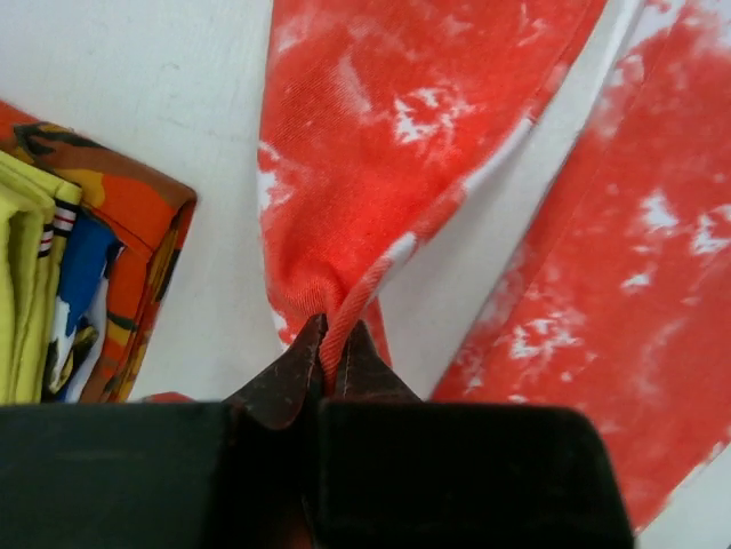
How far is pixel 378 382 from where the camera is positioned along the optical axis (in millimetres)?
90

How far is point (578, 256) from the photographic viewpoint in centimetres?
24.7

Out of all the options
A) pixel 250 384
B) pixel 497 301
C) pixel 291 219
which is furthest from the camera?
pixel 497 301

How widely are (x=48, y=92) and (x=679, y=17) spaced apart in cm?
35.8

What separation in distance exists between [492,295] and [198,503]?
0.819 feet

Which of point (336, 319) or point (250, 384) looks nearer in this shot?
point (250, 384)

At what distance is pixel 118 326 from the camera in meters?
0.272

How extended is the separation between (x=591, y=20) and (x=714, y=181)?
105mm

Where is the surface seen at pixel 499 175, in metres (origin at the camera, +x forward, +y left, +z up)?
(0.250, -0.080, 0.058)

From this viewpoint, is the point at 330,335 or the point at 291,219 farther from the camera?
the point at 291,219

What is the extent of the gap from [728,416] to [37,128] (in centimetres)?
43.2

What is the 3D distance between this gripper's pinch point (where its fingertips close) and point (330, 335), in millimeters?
27

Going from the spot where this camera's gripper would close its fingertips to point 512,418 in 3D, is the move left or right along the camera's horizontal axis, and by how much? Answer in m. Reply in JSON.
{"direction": "right", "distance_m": 0.017}

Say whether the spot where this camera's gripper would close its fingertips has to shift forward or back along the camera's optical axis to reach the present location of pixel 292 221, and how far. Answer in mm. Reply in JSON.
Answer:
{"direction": "forward", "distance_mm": 69}

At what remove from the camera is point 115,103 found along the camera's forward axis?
0.273 m

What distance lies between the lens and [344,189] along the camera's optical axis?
0.231m

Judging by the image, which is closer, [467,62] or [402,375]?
[467,62]

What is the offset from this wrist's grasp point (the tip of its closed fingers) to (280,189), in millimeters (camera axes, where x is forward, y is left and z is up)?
(82, 34, 63)

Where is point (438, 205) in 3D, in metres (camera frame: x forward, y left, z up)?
(0.234, -0.042, 0.038)

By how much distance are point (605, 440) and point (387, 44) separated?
26.1 cm

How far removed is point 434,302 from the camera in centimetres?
27.2

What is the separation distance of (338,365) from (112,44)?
0.885 feet

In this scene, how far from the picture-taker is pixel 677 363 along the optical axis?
0.829 feet

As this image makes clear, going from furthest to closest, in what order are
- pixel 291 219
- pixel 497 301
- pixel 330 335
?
pixel 497 301, pixel 291 219, pixel 330 335

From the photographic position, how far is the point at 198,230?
0.930 ft

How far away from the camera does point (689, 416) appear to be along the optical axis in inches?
10.19

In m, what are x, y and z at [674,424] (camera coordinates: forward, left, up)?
(0.262, -0.188, -0.086)
